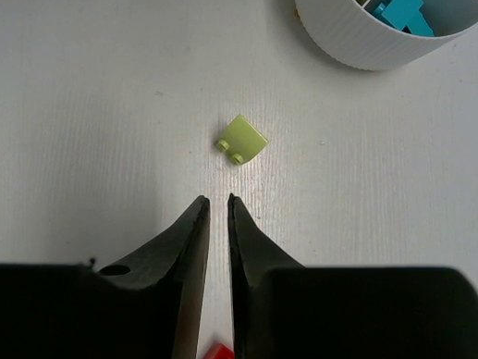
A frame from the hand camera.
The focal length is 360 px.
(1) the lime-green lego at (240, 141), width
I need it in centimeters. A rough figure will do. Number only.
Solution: 3
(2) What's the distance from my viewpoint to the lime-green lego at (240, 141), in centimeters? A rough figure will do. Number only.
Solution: 28
